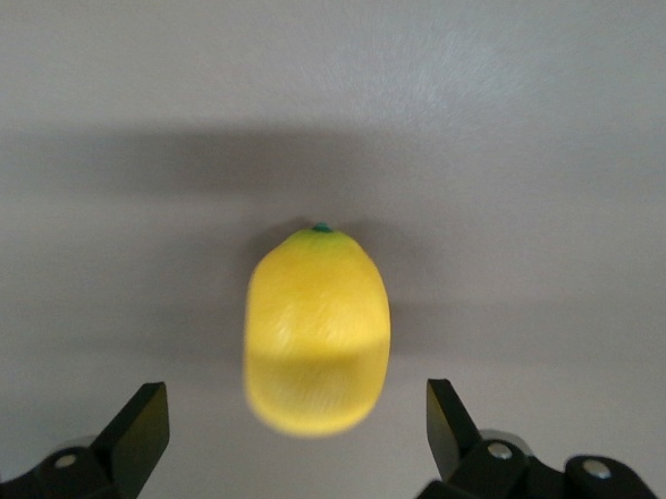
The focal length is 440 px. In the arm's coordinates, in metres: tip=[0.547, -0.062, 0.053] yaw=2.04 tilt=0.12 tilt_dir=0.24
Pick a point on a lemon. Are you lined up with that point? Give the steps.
Lemon: pixel (317, 312)
Where the gripper would land: (297, 388)
Error right in the image ≈ 0.008 m
Error up in the image ≈ 0.032 m
Image right, in the arm's axes = (cos(yaw), sin(yaw)) = (cos(2.04), sin(2.04)) = (-0.452, 0.892)
Image up, in the arm's axes = (-sin(yaw), cos(yaw)) = (-0.892, -0.452)
Move = error right × image right + error up × image up = 0.008 × (-0.452, 0.892) + 0.032 × (-0.892, -0.452) = (-0.032, -0.007) m
Target = tip + move = (0.547, -0.062) + (-0.032, -0.007) = (0.515, -0.069) m
Length of the move = √((-0.032)² + (-0.007)²) = 0.033 m
Lined up (within 0.02 m)? 0.033 ≥ 0.02, so no
